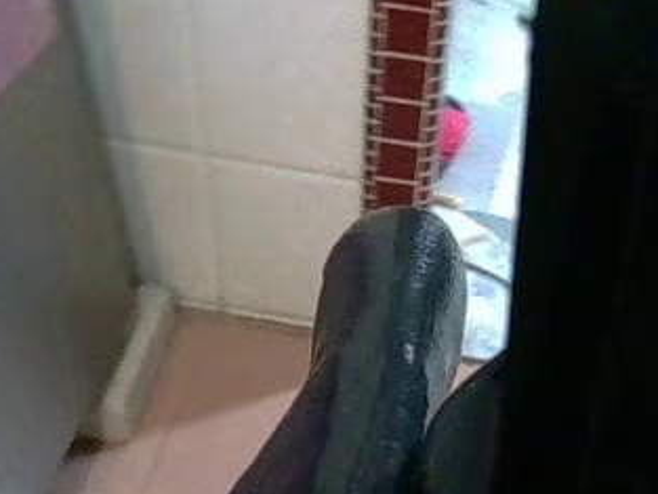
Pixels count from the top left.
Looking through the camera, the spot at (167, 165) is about 0.978 meters away.
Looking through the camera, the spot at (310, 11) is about 0.809 meters away.
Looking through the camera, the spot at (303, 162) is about 0.926 meters away.
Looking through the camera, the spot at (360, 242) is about 0.095 meters away.
